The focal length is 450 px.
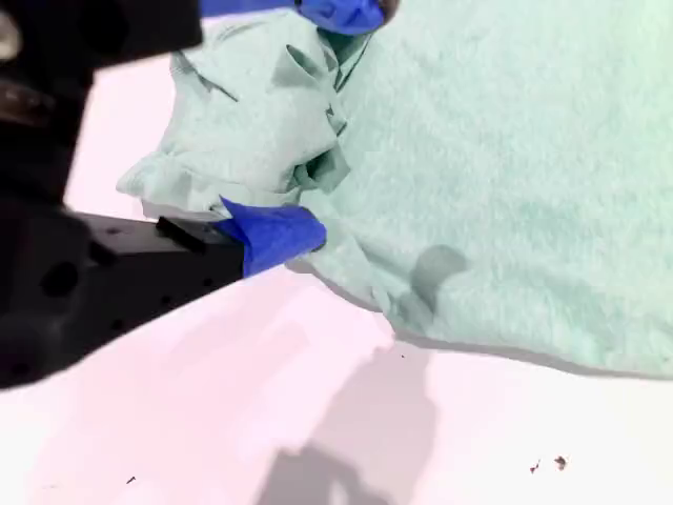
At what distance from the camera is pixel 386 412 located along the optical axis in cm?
15.1

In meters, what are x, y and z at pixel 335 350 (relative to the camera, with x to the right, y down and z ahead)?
(-0.009, 0.044, 0.167)

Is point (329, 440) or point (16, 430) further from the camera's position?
point (16, 430)

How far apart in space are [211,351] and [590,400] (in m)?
0.144

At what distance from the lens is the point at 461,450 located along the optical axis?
0.446 ft

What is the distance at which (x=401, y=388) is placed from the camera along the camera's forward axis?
15.1cm

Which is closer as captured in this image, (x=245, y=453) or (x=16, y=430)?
(x=245, y=453)

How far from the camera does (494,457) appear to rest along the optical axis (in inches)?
5.18

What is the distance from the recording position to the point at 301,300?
182 mm

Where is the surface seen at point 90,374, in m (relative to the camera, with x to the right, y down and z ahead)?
(-0.133, 0.071, 0.229)

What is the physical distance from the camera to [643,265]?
128mm

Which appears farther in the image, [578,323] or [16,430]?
[16,430]

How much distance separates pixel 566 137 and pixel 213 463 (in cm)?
17.9

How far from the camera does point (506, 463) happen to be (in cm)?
13.0

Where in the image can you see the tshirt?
[504,189]

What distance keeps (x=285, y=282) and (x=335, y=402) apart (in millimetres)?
57

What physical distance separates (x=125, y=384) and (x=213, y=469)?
0.070m

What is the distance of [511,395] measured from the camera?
13.5 cm
